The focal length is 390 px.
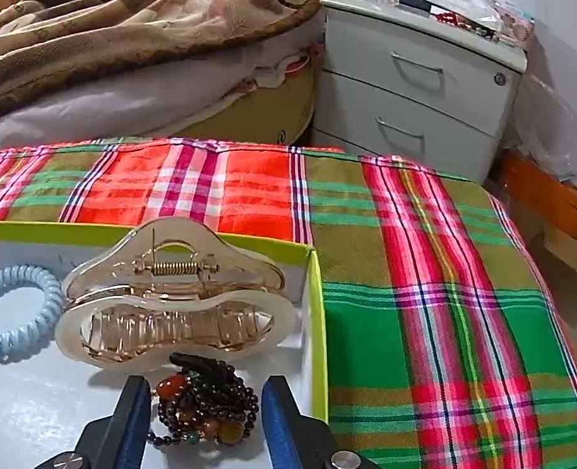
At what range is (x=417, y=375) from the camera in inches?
6.14

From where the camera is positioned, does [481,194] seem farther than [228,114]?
No

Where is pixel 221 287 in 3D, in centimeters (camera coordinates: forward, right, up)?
(12.6, -2.2, -1.8)

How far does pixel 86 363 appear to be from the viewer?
0.12 meters

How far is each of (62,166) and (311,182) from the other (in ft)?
0.56

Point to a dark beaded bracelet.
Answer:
[206,404]

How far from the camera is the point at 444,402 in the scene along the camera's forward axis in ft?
0.48

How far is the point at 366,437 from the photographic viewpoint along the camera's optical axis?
0.438 ft

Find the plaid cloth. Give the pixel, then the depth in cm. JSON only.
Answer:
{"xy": [426, 309], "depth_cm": 18.4}

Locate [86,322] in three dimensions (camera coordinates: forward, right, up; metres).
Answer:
(0.122, -0.071, -0.030)

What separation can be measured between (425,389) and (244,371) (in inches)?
3.10

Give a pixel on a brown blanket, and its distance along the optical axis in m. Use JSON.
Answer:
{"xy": [48, 50], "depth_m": 0.429}

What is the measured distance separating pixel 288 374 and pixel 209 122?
21.60 inches

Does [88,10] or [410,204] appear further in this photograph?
[88,10]

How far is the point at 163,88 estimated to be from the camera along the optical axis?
0.51 metres

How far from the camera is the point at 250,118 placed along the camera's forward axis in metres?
0.70

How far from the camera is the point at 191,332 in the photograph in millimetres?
137

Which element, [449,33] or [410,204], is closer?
[410,204]

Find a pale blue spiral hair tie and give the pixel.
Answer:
(14,312)

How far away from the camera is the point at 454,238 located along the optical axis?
9.02 inches

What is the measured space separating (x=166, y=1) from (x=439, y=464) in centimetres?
102.4
